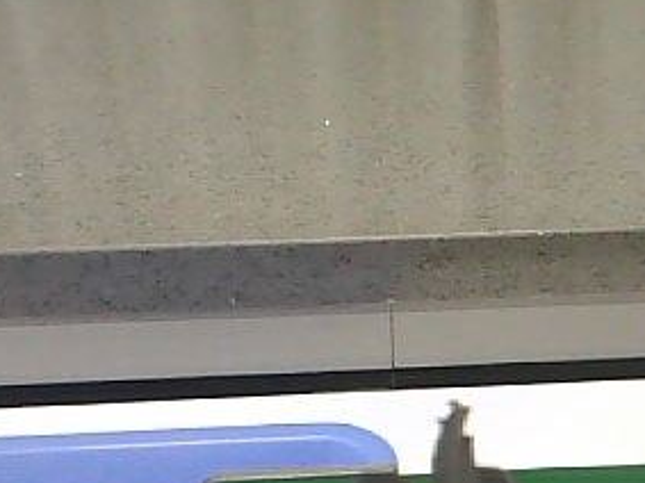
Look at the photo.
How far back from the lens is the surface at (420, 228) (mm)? 595
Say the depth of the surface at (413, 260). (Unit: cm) 59.3
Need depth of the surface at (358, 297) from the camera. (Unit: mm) 607
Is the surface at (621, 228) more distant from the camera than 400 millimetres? Yep.
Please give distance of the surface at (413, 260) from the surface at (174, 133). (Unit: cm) 23.9
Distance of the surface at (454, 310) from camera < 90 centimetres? Yep.
